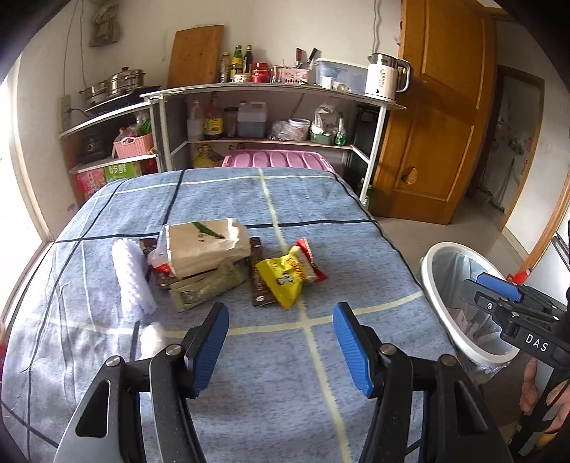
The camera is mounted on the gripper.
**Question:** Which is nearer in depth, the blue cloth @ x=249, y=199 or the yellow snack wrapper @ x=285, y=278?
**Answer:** the yellow snack wrapper

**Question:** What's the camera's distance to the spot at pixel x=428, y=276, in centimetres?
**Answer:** 25.0 cm

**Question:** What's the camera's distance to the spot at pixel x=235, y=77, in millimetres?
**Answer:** 894 mm

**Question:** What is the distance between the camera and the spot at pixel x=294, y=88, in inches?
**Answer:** 33.6 in

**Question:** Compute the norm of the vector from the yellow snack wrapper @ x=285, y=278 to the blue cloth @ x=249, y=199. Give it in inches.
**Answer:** 7.6 in

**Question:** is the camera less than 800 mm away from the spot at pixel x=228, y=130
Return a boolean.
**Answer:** false

